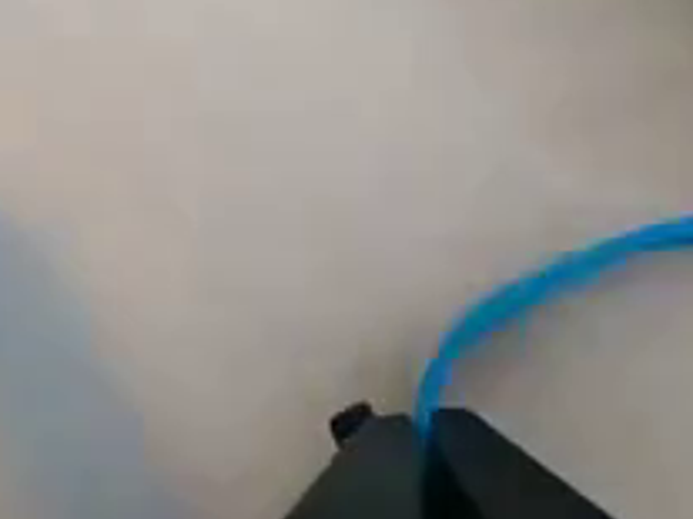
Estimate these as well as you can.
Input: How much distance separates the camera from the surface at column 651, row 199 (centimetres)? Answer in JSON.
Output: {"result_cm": 11.6}
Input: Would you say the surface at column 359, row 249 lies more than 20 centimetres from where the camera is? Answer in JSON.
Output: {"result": false}
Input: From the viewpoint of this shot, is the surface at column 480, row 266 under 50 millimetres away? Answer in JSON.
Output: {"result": false}
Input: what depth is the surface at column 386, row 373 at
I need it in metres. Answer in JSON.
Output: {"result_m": 0.114}
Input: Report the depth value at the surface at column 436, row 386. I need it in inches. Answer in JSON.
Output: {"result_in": 4.3}
